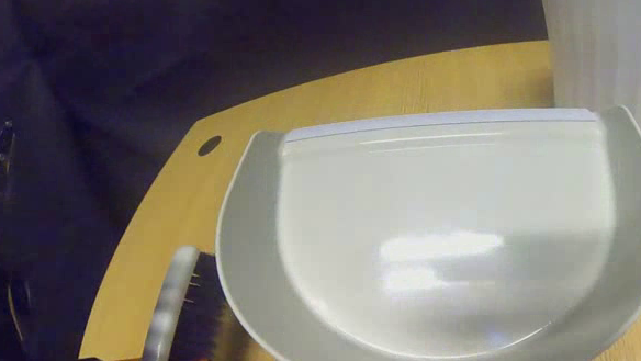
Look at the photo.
How far away from the viewer does the dustpan at (441, 246) sit in centimetres? Round it.
16
What distance separates the spot at pixel (429, 74) from the camera in centimetres? Round it.
44
For this image, determine the depth of the spot at pixel (318, 358). (in centimetres) Round it.
13
